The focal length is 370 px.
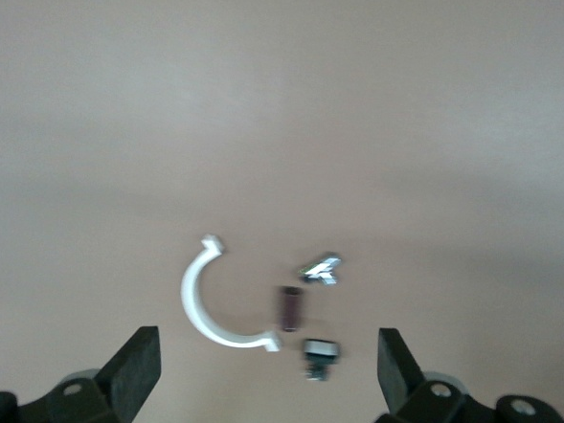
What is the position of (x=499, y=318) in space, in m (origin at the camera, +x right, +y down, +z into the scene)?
(0.316, 0.155, 0.528)

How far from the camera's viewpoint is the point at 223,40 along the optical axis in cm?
50.1

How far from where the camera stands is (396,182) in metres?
0.509

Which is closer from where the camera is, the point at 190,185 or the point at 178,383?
the point at 190,185

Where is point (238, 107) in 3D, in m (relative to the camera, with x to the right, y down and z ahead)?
(-0.060, -0.144, 0.517)

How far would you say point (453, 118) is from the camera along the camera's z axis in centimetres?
48.3

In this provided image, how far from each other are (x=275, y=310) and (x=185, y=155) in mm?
269

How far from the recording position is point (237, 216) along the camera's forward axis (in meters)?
0.549

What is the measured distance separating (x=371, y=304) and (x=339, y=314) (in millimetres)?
50

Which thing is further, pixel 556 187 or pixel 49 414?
pixel 556 187

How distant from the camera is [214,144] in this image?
0.532 m

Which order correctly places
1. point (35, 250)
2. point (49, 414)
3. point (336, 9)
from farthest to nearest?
point (35, 250)
point (336, 9)
point (49, 414)

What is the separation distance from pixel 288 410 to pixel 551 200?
50.3cm

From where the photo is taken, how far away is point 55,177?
0.575m

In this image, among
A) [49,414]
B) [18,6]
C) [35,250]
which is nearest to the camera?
[49,414]

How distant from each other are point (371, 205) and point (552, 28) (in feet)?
1.025

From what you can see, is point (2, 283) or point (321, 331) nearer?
point (321, 331)

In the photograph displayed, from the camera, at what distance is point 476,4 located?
45.3 centimetres

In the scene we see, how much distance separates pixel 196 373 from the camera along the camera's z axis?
61.3cm

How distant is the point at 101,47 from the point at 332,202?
0.394 metres

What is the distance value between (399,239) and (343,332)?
0.549ft

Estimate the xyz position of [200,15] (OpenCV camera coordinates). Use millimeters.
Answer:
(-110, -264, 499)

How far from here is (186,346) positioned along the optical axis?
60.5cm
